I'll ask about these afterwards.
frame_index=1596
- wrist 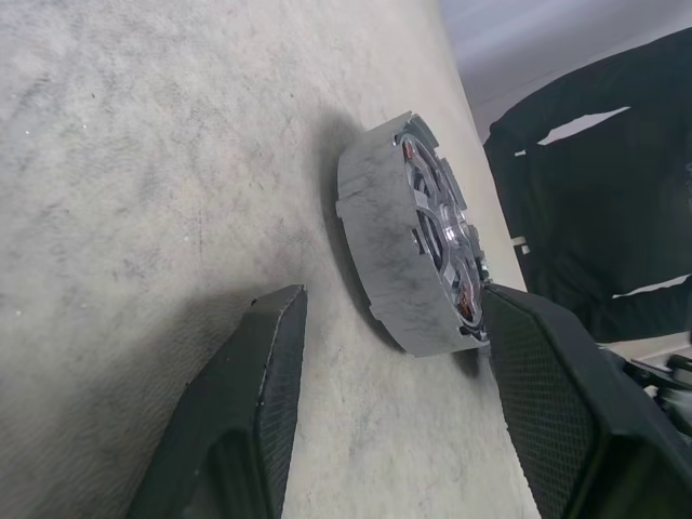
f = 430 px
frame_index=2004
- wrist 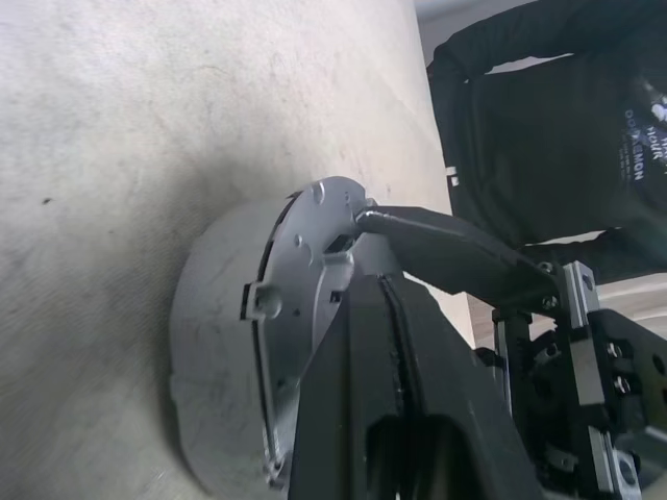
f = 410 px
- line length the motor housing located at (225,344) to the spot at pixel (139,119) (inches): 2.5
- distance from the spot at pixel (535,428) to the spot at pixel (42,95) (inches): 6.4
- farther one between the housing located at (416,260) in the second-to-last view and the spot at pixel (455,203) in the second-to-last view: spot at pixel (455,203) in the second-to-last view
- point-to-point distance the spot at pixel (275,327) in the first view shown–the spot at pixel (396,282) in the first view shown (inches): 2.5
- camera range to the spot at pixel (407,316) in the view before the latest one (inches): 5.5
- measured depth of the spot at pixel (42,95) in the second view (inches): 3.2
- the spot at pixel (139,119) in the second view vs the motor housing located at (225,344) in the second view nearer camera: motor housing located at (225,344) in the second view
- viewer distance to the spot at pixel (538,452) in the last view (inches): 5.2
